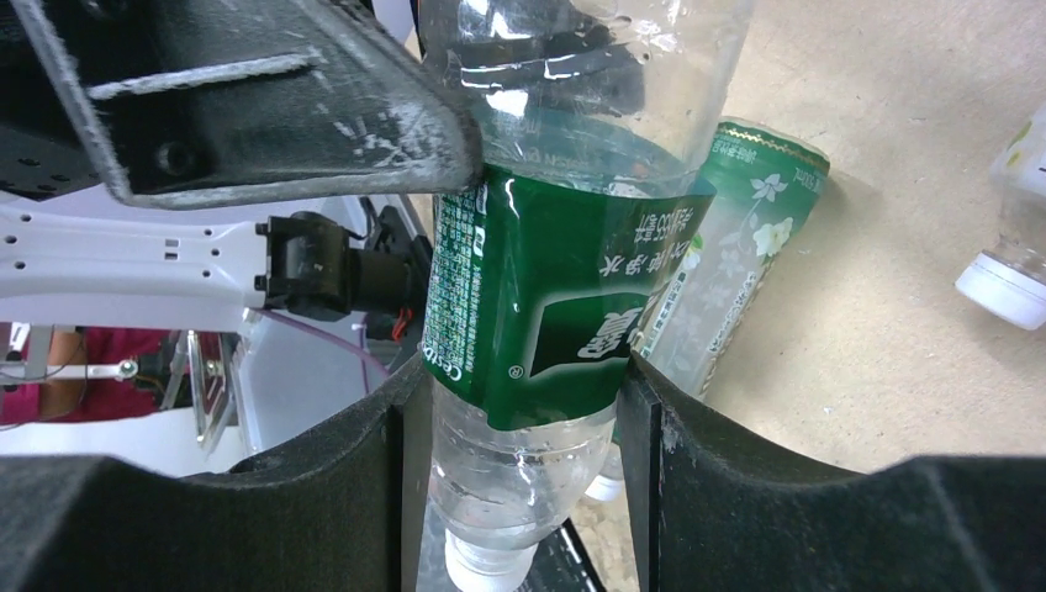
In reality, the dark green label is 0.048 metres wide.
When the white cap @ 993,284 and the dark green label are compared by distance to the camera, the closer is the dark green label.
